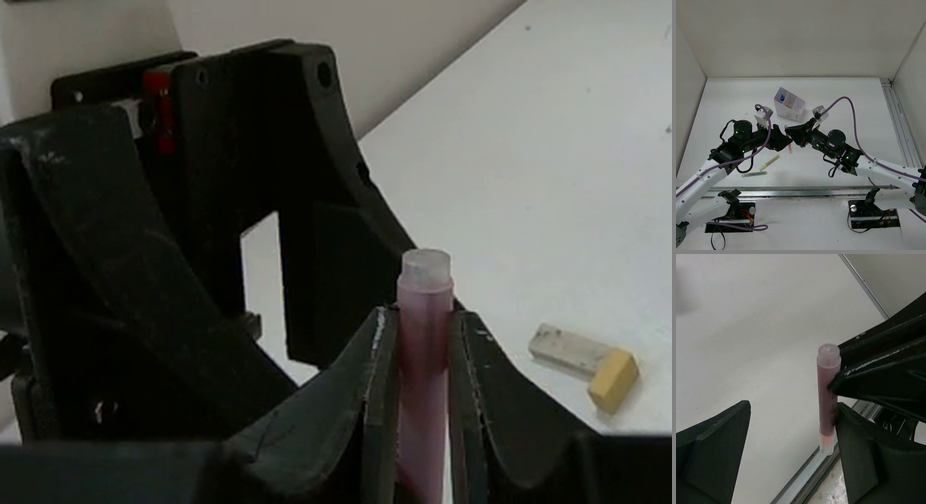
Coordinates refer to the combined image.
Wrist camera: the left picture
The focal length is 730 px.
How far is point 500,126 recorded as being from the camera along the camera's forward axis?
64.4 centimetres

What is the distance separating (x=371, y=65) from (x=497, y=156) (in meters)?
0.187

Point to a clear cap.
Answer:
[424,286]

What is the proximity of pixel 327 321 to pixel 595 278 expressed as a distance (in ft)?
1.025

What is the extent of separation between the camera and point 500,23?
776 mm

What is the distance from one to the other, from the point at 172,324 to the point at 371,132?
2.048ft

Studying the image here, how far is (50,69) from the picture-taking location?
0.160m

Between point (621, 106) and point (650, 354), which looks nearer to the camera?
point (650, 354)

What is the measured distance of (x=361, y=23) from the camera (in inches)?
27.77

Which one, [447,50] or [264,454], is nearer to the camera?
[264,454]

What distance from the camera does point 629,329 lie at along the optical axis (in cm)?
44.3

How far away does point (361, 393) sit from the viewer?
9.9cm

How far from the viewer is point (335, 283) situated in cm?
22.0

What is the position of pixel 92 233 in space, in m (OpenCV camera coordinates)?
(-0.042, -0.003, 0.134)

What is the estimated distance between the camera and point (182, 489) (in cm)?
3.5

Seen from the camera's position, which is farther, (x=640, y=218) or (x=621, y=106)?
(x=621, y=106)

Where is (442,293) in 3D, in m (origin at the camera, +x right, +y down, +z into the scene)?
(0.021, 0.008, 0.145)

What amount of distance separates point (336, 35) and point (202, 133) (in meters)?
0.549
